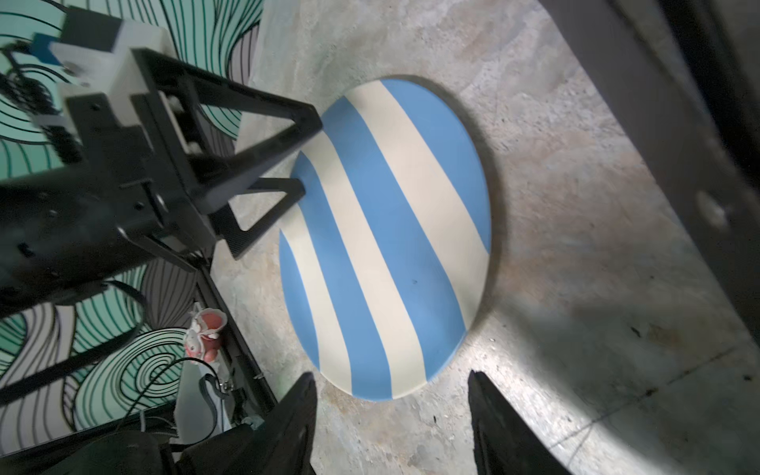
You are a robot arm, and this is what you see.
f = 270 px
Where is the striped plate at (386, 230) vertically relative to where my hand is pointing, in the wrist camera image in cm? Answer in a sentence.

The vertical component of the striped plate at (386, 230)'s offset from the gripper axis, in the wrist image, is 1.1 cm up.

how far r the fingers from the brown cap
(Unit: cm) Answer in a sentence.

I don't see a brown cap.

